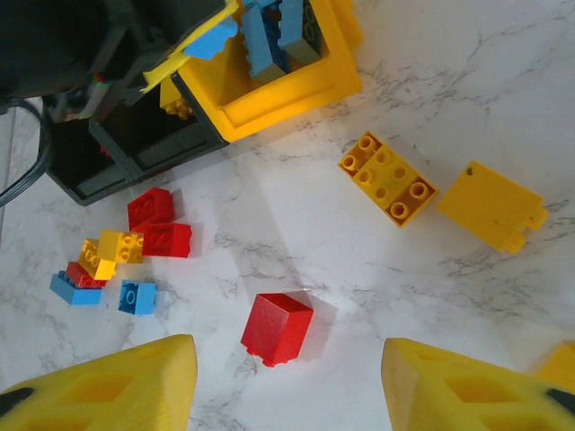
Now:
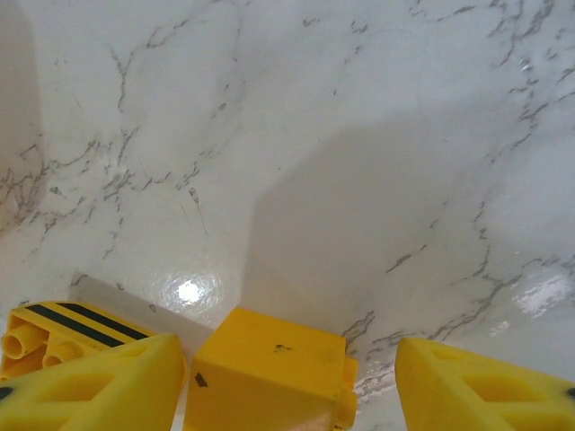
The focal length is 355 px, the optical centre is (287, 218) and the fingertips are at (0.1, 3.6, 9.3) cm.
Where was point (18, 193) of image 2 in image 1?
[385, 87]
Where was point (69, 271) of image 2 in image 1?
[391, 131]
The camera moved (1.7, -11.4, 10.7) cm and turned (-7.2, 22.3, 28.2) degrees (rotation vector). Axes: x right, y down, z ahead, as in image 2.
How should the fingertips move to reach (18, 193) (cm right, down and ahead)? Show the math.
Same point in image 1: (385, 87)
Lens distortion: small
Corrected for the turn = (385, 87) rotated by (7.2, -22.3, -28.2) degrees = (161, 35)
Shift in y = 35 - 193 = -158 px
Pixels from centre = 35 - 218 = -183 px
Depth = (focal length × move down - pixels from centre × move ahead) / shift = (355 × (-11.4) - (-183) × 10.7) / (-158) = (-4047 - (-1958.1)) / (-158) = -2088.9 / (-158) = 13.2 cm
Right of the camera = (x - centre x) × depth / focal length = (18 - 287) × 13.2 / 355 = -10.0 cm
Down from the camera = (y - centre y) × depth / focal length = (193 - 218) × 13.2 / 355 = -0.9 cm
From the fingertips = (right, down, depth) - fingertips = (-10.0, -0.9, 13.2) - (0.1, 3.6, 9.3) = (-10.1, -4.5, 3.9) cm
Between the fingers? no
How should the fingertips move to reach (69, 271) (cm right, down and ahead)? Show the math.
Same point in image 1: (391, 131)
Lens distortion: small
Corrected for the turn = (391, 131) rotated by (7.2, -22.3, -28.2) degrees = (190, 78)
Shift in y = 78 - 271 = -193 px
Pixels from centre = 78 - 218 = -140 px
Depth = (focal length × move down - pixels from centre × move ahead) / shift = (355 × (-11.4) - (-140) × 10.7) / (-193) = (-4047 - (-1498)) / (-193) = -2549 / (-193) = 13.2 cm
Right of the camera = (x - centre x) × depth / focal length = (69 - 287) × 13.2 / 355 = -8.1 cm
Down from the camera = (y - centre y) × depth / focal length = (271 - 218) × 13.2 / 355 = 2.0 cm
From the fingertips = (right, down, depth) - fingertips = (-8.1, 2.0, 13.2) - (0.1, 3.6, 9.3) = (-8.2, -1.6, 3.9) cm
Between the fingers? no
